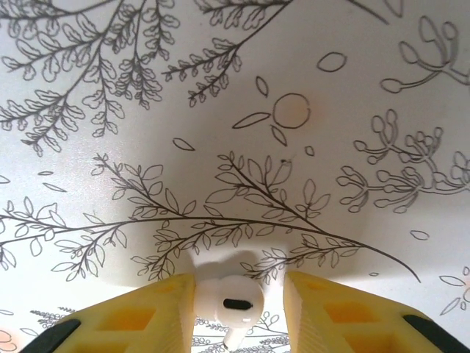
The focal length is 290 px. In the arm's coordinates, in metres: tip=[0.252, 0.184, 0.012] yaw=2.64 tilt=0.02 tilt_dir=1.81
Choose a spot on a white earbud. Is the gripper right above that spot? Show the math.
White earbud: pixel (226, 293)
Where the gripper would land: (240, 285)
Offset right in the image ≈ -0.005 m
Offset up in the image ≈ 0.002 m
Image right, in the arm's axes = (cos(yaw), sin(yaw)) = (cos(2.64), sin(2.64)) = (-0.877, 0.481)
Image up, in the arm's axes = (-sin(yaw), cos(yaw)) = (-0.481, -0.877)
Move = offset right · image right + offset up · image up = -0.005 · (-0.877, 0.481) + 0.002 · (-0.481, -0.877) = (0.003, -0.004) m
New position = tip + move = (0.252, 0.184) + (0.003, -0.004) = (0.255, 0.180) m
Length of the move = √(0.003² + (-0.004)²) = 0.005 m
Lined up (within 0.02 m)? 0.005 < 0.02, so yes
